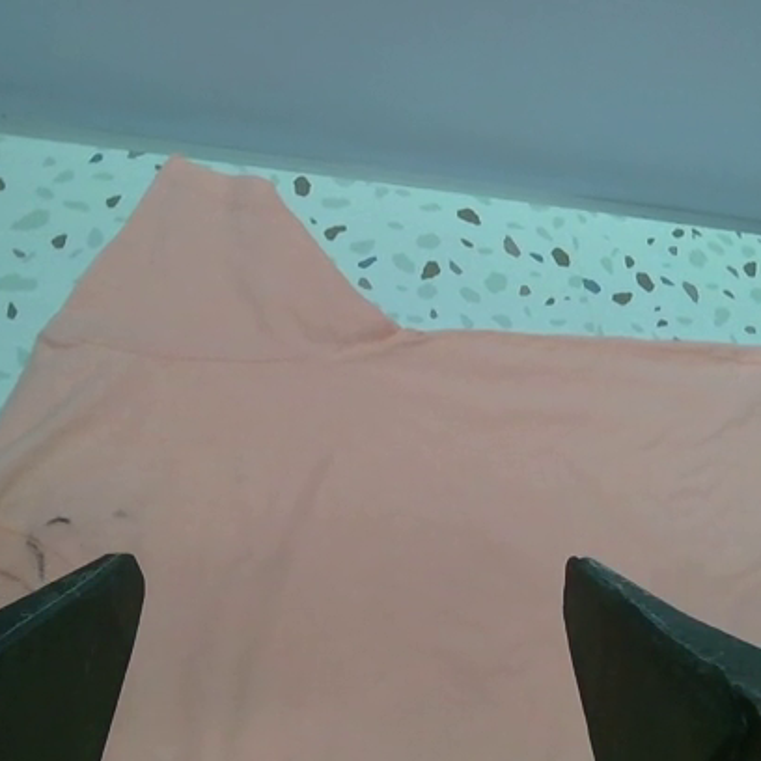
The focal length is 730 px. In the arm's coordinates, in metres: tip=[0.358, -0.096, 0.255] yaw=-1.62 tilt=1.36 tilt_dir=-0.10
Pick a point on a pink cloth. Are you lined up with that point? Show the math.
Pink cloth: pixel (351, 498)
Where the gripper would land if lowered straight down: (268, 739)
Offset right in the image ≈ 0.038 m
Offset up in the image ≈ 0.134 m
Image right, in the arm's axes = (cos(yaw), sin(yaw)) = (cos(-1.62), sin(-1.62)) = (-0.049, -0.999)
Image up, in the arm's axes = (-sin(yaw), cos(yaw)) = (0.999, -0.049)
Move = offset right × image right + offset up × image up = 0.038 × (-0.049, -0.999) + 0.134 × (0.999, -0.049) = (0.132, -0.045) m
Goal = tip + move = (0.358, -0.096) + (0.132, -0.045) = (0.490, -0.141) m
Length of the move = √(0.132² + (-0.045)²) = 0.139 m
Lined up (within 0.02 m)? 0.139 ≥ 0.02, so no
